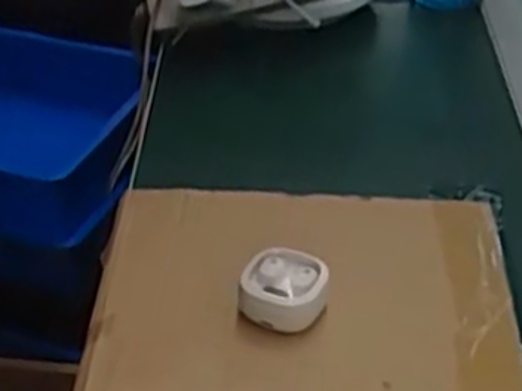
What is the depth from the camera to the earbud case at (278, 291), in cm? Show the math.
Opposite edges: (238, 291), (327, 291)
Real size across the view ≈ 5.4 cm
Size in the image = 327 - 238 = 89 px
Focal length ≈ 950 px
Distance from the camera = focal length × real size / size in the image = 950 × 5.4 / 89 = 57.6 cm
